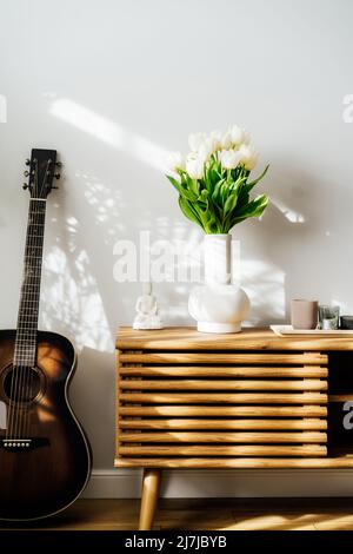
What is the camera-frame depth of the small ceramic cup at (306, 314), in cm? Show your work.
Edge pixels: (304, 299), (304, 330)
True span parallel to the image plane ≈ 10.6 cm
Span in the image = 330 - 299 = 31 px
Focal length ≈ 530 px
Depth = focal length × true span / span in the image = 530 × 10.6 / 31 = 181.2 cm
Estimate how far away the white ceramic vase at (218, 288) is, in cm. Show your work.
Edge pixels: (218, 234), (218, 333)
True span parallel to the image plane ≈ 33.5 cm
Span in the image = 333 - 234 = 99 px
Depth = focal length × true span / span in the image = 530 × 33.5 / 99 = 179.3 cm
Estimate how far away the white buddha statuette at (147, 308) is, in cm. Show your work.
Edge pixels: (149, 281), (149, 330)
True span parallel to the image plane ≈ 17.0 cm
Span in the image = 330 - 281 = 49 px
Depth = focal length × true span / span in the image = 530 × 17.0 / 49 = 183.9 cm
